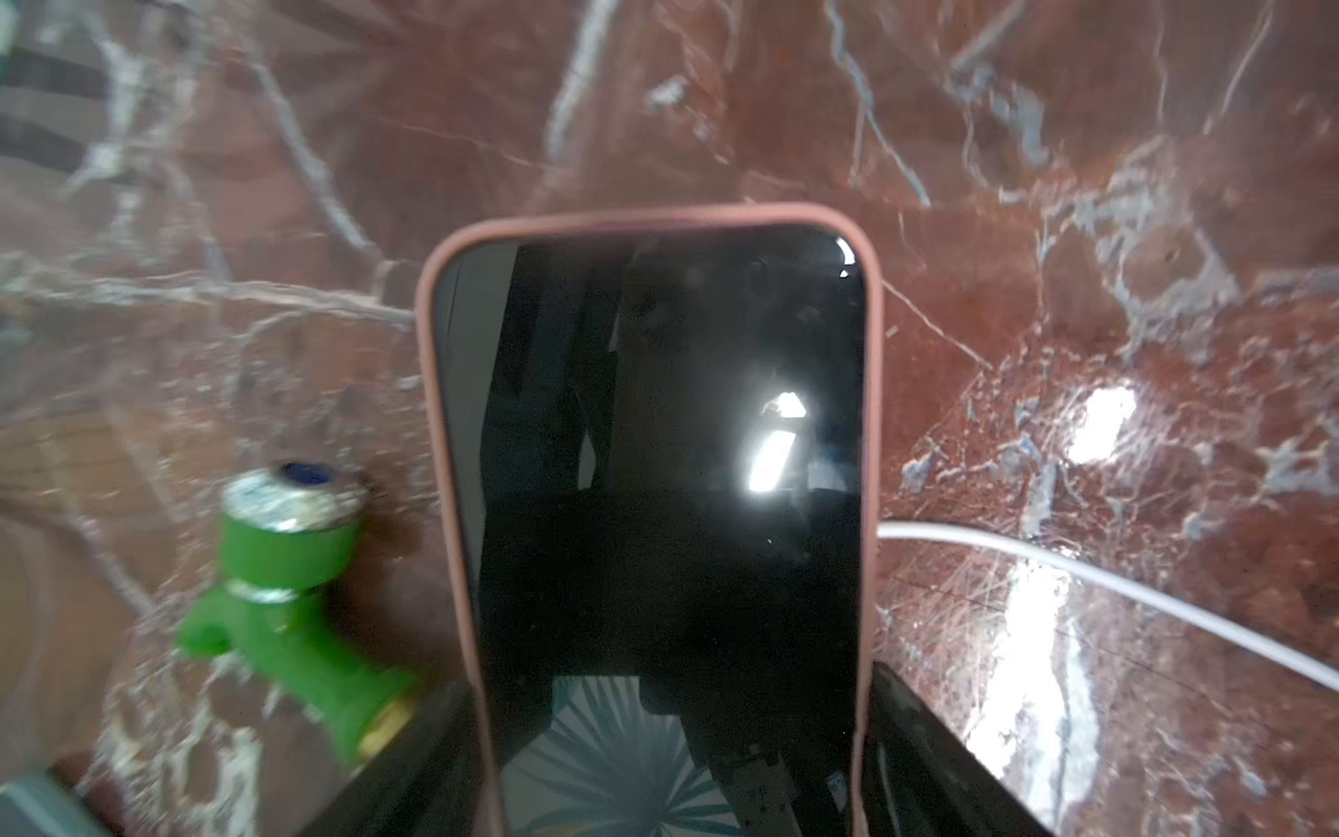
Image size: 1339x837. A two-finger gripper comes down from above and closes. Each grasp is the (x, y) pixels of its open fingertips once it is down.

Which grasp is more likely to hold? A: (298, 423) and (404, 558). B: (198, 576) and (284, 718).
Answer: A

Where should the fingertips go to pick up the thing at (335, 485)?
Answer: [[256, 454], [388, 621]]

